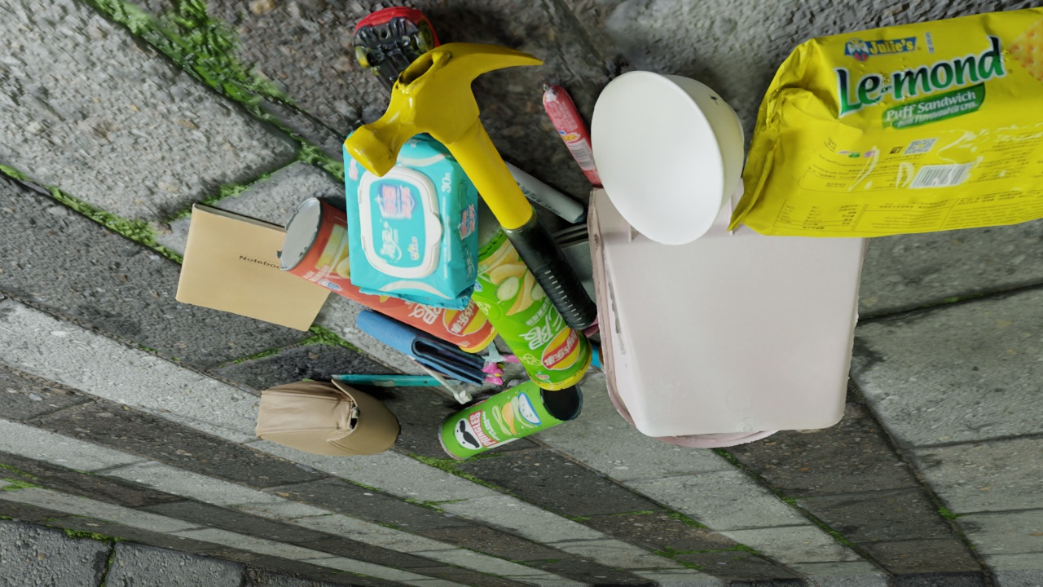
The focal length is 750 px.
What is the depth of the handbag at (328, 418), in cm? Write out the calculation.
Edges: (259, 406), (400, 429)
Real span across the view ≈ 19.3 cm
Span in pixels = √((400 − 259)² + (429 − 406)²) = 143 px
Depth = focal length × real span / span in pixels = 750 × 19.3 / 143 = 101.2 cm
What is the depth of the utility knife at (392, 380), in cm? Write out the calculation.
Edges: (335, 380), (439, 380)
Real span across the view ≈ 13.9 cm
Span in pixels = 439 − 335 = 104 px
Depth = focal length × real span / span in pixels = 750 × 13.9 / 104 = 100.2 cm
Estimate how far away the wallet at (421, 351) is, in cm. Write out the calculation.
Edges: (356, 319), (485, 375)
Real span across the view ≈ 15.2 cm
Span in pixels = √((485 − 356)² + (375 − 319)²) = 141 px
Depth = focal length × real span / span in pixels = 750 × 15.2 / 141 = 80.9 cm
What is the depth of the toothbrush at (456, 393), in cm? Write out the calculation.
Edges: (413, 358), (464, 404)
Real span across the view ≈ 8.7 cm
Span in pixels = √((464 − 413)² + (404 − 358)²) = 69 px
Depth = focal length × real span / span in pixels = 750 × 8.7 / 69 = 94.6 cm
